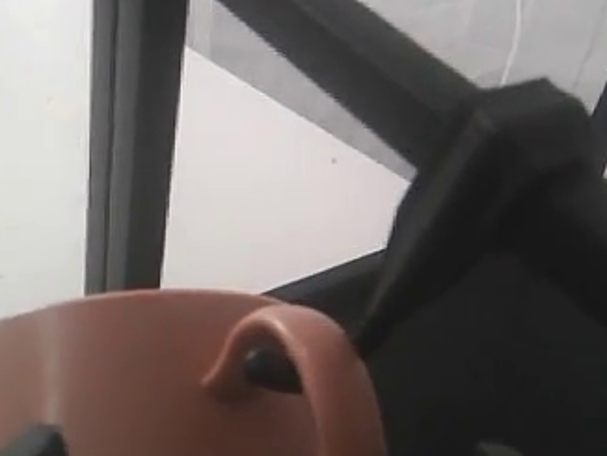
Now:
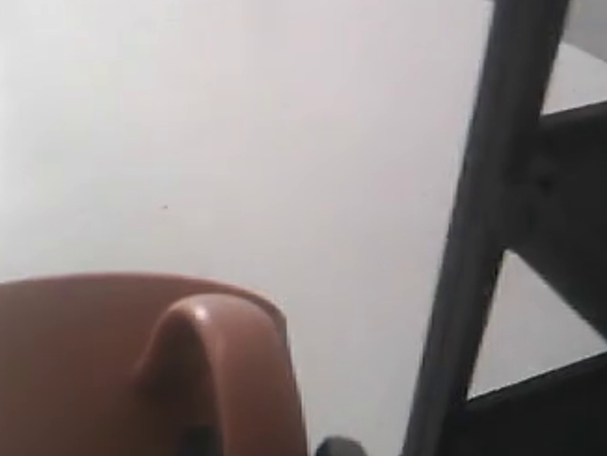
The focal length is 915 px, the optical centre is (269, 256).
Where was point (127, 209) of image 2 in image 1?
out of view
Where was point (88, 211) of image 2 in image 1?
out of view
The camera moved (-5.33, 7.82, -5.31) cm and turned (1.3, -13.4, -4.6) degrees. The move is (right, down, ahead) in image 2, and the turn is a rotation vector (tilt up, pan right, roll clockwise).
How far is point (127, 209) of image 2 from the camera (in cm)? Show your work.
Same point in image 1: out of view, so can't triangulate
Depth by eye ≈ 57.5 cm
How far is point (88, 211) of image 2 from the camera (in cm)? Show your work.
Same point in image 1: out of view, so can't triangulate
Depth by eye ≈ 57.3 cm
